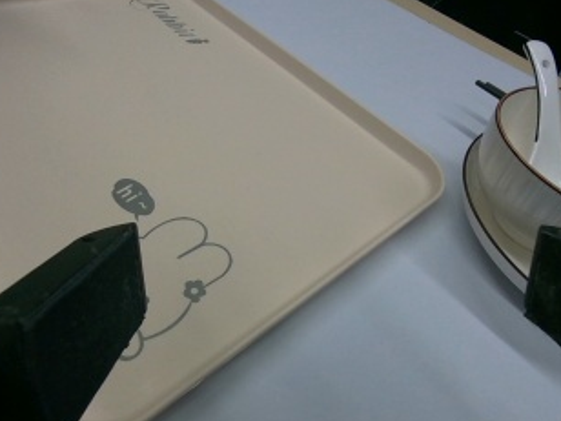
Operator: Give an estimate of the distance between point (64, 166) and the spoon seen at (550, 123).
(A) 30cm
(B) 45cm
Robot: A
Operator: Give an estimate of the distance between point (141, 334) and point (445, 248).
(A) 18cm
(B) 102cm
(C) 57cm
(D) 32cm
Robot: A
Operator: Give an estimate of the distance between point (268, 332) and point (512, 263).
(A) 23cm
(B) 8cm
(C) 40cm
(D) 13cm
Robot: D
Operator: Give an estimate of the distance between point (44, 108) and point (540, 201).
(A) 31cm
(B) 46cm
Robot: A
